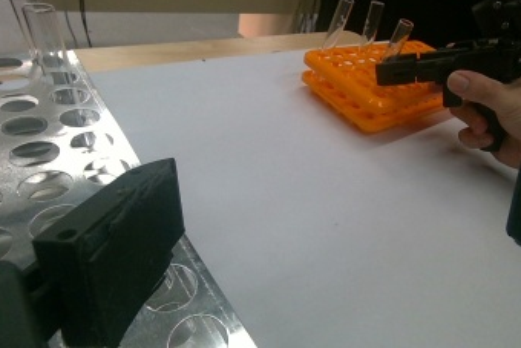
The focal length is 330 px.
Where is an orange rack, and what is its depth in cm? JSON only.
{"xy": [377, 106], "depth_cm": 33.8}
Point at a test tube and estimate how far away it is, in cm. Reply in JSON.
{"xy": [344, 6], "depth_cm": 35.5}
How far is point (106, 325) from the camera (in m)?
0.060
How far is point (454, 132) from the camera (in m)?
0.426
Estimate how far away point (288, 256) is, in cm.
22.9
